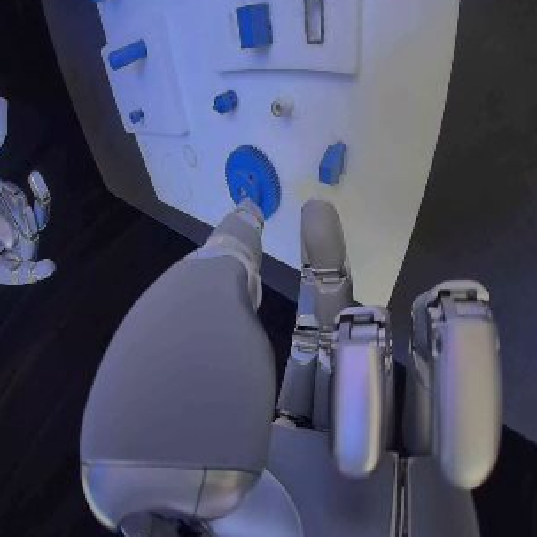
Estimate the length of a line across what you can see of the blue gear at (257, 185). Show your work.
Actual size ~ 5.9 cm
Opposite edges: (228, 156), (277, 205)
Size in pixels = sqrt((277 - 228)**2 + (205 - 156)**2) = 69 px
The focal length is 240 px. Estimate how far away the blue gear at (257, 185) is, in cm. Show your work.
Depth = focal length * actual size / size in pixels = 240 * 5.9 / 69 = 20.5 cm
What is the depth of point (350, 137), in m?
0.143
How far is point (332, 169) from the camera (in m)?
0.140
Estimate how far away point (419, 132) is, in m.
0.113
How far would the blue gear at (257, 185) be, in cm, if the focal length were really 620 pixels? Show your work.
Depth = focal length * actual size / size in pixels = 620 * 5.9 / 69 = 53.0 cm
